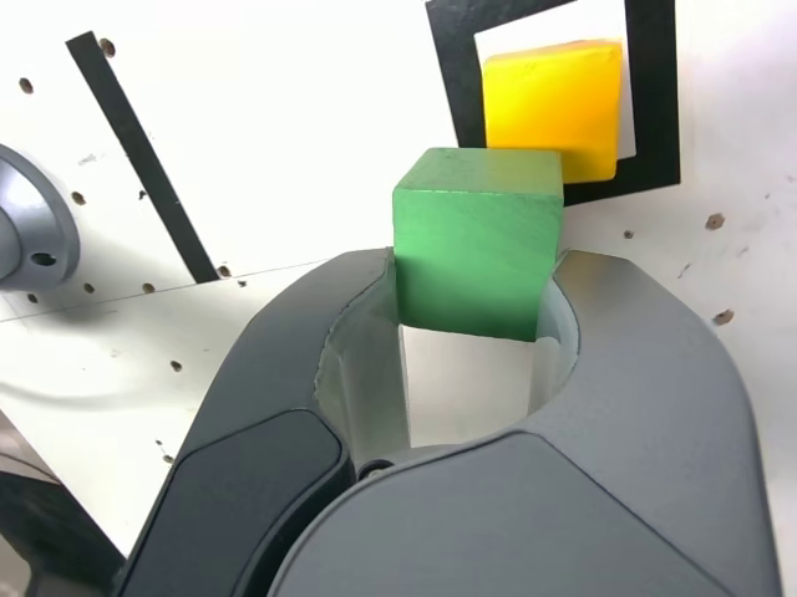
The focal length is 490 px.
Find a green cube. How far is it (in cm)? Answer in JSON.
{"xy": [475, 241], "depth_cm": 10.7}
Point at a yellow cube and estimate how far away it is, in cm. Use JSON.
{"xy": [554, 106], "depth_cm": 14.7}
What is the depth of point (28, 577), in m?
1.332
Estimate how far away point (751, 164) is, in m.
0.217
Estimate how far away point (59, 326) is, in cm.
37.4
